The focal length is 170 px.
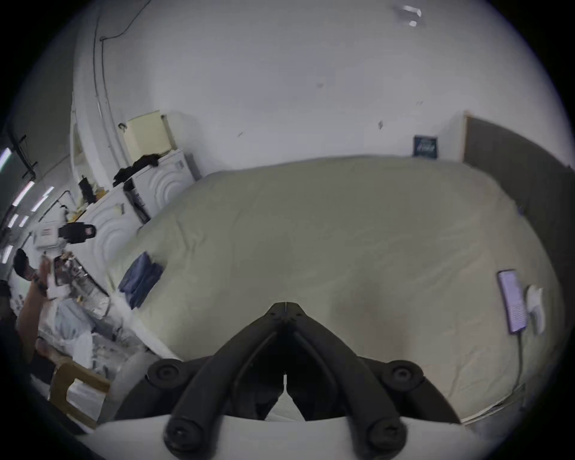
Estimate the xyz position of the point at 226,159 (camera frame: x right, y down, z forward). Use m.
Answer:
(-0.523, -0.605, 1.313)

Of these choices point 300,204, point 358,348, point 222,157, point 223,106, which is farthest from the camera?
point 222,157

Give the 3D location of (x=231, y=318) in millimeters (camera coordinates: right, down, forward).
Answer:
(-115, 182, 309)

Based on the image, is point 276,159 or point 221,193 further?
point 276,159

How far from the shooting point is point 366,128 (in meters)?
0.857

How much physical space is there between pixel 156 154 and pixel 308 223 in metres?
1.401

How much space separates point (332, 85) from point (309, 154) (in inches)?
19.39

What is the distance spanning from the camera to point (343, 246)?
1.305 feet

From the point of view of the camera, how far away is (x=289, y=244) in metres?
0.445

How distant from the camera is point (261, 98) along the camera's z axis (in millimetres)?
918

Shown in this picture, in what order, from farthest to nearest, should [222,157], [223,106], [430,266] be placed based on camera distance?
[222,157] → [223,106] → [430,266]

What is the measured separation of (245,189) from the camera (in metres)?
0.844

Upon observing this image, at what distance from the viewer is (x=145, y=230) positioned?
801mm

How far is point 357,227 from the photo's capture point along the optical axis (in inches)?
17.17

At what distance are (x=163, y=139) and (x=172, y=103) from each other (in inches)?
14.39

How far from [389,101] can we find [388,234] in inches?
35.36

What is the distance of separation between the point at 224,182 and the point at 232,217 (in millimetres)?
531

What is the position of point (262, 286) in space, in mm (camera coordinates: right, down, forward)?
(-56, 123, 360)

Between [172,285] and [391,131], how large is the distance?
131.0 cm

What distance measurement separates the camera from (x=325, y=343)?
6.4cm

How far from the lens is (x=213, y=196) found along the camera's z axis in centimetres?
87.6

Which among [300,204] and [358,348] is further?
[300,204]
